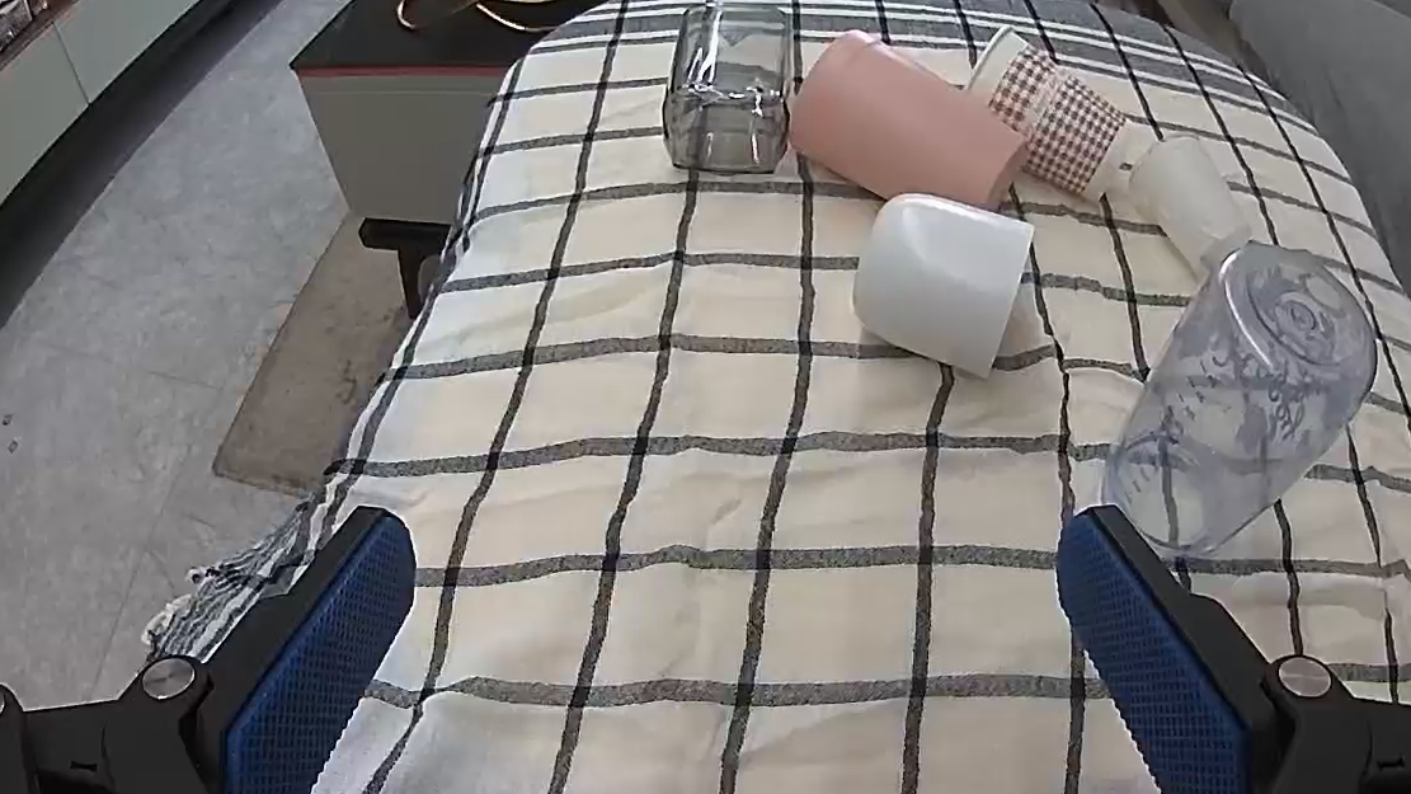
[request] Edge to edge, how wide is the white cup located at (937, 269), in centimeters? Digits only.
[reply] 6.2
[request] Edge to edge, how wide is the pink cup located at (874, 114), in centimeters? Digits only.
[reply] 6.6
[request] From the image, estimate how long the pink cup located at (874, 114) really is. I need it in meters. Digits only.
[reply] 0.110
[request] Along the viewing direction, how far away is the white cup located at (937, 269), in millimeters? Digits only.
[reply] 294
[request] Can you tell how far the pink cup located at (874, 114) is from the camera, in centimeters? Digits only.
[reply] 36.4
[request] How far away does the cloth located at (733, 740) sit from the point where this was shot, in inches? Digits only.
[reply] 8.9
